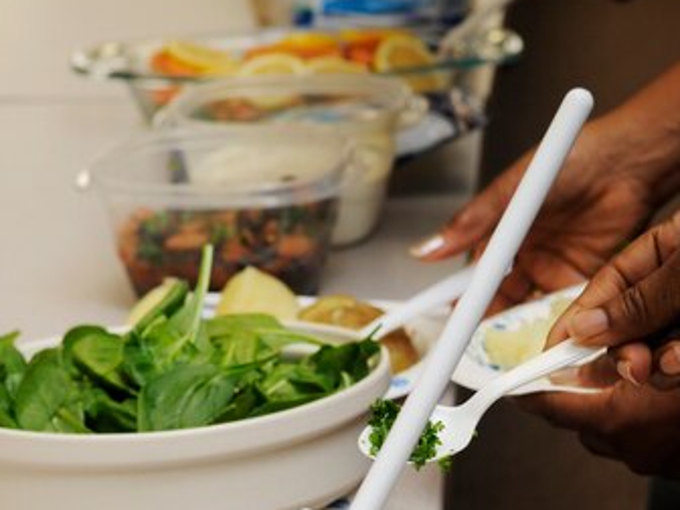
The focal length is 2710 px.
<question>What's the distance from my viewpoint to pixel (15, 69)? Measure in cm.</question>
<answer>221.2 centimeters</answer>
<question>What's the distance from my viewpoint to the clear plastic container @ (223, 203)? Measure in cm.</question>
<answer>160.3 centimeters</answer>
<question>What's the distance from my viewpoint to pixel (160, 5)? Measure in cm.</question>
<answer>229.5 centimeters</answer>
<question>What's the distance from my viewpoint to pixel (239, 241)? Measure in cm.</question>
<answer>161.5 centimeters</answer>
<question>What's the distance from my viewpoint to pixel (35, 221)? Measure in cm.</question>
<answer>183.4 centimeters</answer>
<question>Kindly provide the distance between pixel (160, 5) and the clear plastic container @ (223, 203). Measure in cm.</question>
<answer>74.7 centimeters</answer>
